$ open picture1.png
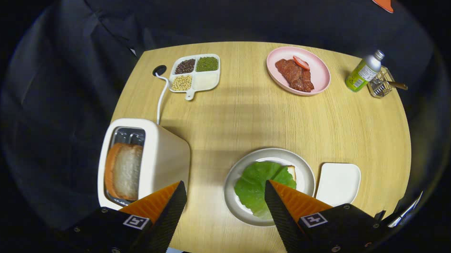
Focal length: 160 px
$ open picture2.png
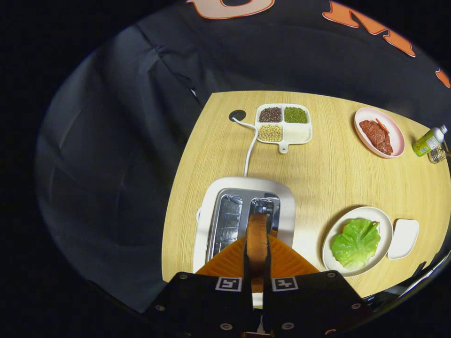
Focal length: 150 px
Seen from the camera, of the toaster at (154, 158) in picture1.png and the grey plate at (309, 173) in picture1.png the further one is the grey plate.
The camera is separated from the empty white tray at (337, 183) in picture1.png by 29.0 centimetres.
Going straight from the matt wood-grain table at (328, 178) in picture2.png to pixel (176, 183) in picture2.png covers 42.2 centimetres.
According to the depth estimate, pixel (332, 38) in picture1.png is 42.7 centimetres from the camera.
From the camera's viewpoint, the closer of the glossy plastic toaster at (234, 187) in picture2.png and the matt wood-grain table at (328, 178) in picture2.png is the glossy plastic toaster.
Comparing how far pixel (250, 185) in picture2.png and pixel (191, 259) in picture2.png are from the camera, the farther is pixel (191, 259) in picture2.png.
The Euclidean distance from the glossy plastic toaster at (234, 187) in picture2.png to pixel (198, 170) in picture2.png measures 25.4 centimetres.
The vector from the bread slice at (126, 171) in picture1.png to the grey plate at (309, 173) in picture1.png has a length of 35.7 centimetres.
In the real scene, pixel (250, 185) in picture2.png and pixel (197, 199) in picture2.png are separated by 24.4 centimetres, point to point.
